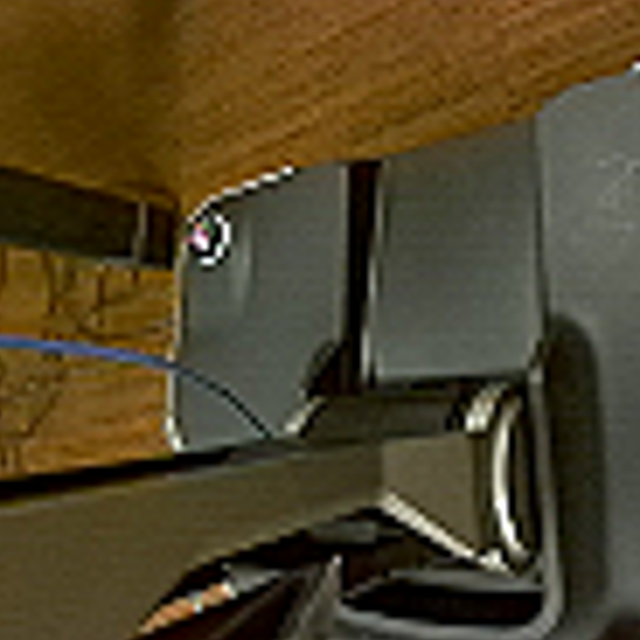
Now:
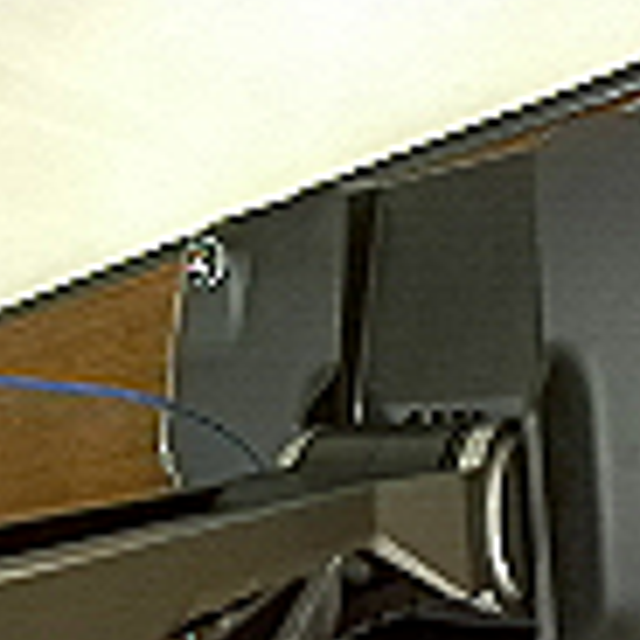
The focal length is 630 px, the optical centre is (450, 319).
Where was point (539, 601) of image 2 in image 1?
[546, 562]
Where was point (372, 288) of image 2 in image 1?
[374, 260]
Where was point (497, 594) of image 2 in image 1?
[504, 554]
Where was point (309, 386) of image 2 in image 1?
[314, 357]
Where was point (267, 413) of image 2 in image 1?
[273, 386]
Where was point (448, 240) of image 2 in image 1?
[450, 209]
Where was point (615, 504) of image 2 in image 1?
[621, 466]
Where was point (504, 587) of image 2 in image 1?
[511, 547]
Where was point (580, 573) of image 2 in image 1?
[587, 535]
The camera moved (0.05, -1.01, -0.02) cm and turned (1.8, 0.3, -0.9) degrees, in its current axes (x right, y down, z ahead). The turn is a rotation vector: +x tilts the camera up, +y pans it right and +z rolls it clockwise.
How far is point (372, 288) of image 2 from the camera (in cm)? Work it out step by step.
Same point in image 1: (374, 260)
Lens distortion: small
With the camera's turn undone = (374, 260) rotated by (-1.8, -0.3, 0.9) degrees = (372, 279)
Shift in y = 279 - 288 = -9 px, too small to triangulate
Depth ≈ 60.7 cm
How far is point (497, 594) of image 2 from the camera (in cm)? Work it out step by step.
Same point in image 1: (504, 554)
Lens distortion: small
With the camera's turn undone = (504, 554) rotated by (-1.8, -0.3, 0.9) degrees = (497, 578)
Shift in y = 578 - 594 = -16 px
Pixels from centre = 578 - 319 = 259 px
Depth = (focal length · move down - pixels from centre · move ahead) / shift = (630 · (-1.01) - 259 · (-0.02)) / (-16) = (-636.3 - (-5.18)) / (-16) = -631.12 / (-16) = 39.4 cm
